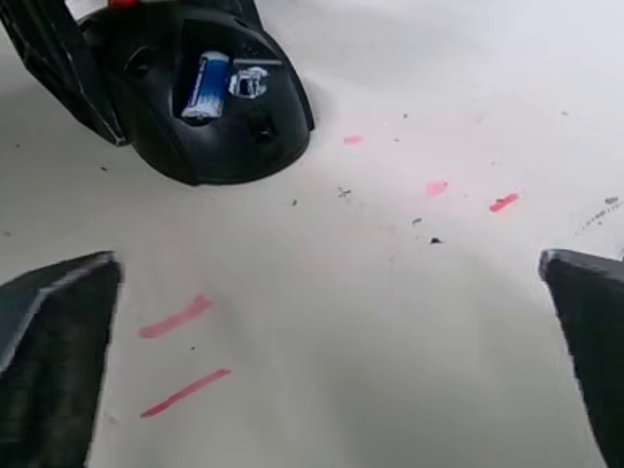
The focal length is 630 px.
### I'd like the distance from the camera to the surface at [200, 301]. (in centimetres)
Roughly 14.7 cm.

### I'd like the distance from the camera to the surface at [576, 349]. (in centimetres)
Roughly 9.8 cm.

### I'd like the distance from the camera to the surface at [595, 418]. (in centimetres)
Roughly 9.3 cm.

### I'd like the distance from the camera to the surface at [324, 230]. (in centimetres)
Roughly 16.6 cm.

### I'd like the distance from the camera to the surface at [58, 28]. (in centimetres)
Roughly 18.7 cm.

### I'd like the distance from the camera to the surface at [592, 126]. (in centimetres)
Roughly 20.2 cm.

